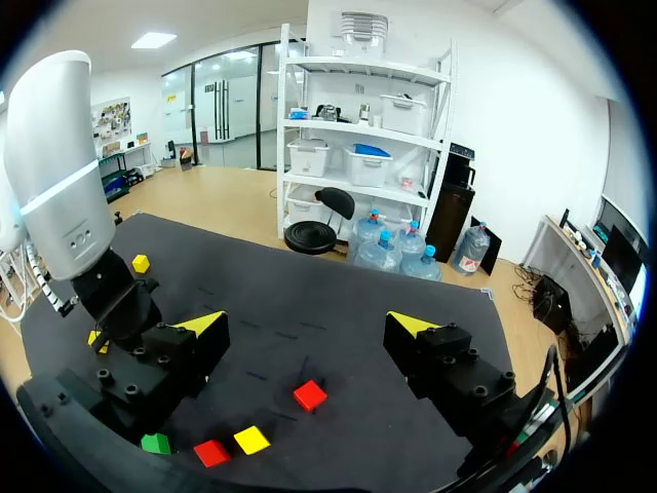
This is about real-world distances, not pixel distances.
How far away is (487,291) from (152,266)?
32.85 inches

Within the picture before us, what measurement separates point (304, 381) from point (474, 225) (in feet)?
6.61

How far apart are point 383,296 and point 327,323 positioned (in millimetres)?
132

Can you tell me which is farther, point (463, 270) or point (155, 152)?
point (155, 152)

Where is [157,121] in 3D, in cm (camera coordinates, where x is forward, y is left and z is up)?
(326.7, 338.7, 254.3)

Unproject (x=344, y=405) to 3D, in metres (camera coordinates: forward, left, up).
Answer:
(0.228, -0.041, -0.225)

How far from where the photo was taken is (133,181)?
3.05 metres

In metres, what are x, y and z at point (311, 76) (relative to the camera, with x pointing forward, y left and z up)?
(1.481, 0.021, 1.395)

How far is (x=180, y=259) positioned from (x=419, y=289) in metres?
0.56

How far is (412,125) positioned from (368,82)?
65.7cm

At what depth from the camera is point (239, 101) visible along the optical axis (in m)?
2.90

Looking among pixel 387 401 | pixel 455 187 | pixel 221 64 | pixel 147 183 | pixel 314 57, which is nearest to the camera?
pixel 387 401

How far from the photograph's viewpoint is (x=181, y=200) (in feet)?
7.99

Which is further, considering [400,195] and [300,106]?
[300,106]

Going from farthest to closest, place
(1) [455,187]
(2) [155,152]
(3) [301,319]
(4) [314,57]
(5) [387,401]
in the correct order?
1. (2) [155,152]
2. (1) [455,187]
3. (4) [314,57]
4. (3) [301,319]
5. (5) [387,401]

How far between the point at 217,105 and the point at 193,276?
12.527 ft

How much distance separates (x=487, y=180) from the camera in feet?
4.59

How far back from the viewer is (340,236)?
1.58 meters

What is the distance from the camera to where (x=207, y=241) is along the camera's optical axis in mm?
516

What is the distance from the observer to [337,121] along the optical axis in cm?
135.8

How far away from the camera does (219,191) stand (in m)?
2.67

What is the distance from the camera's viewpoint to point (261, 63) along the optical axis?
8.034 ft

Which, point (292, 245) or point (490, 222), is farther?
point (490, 222)
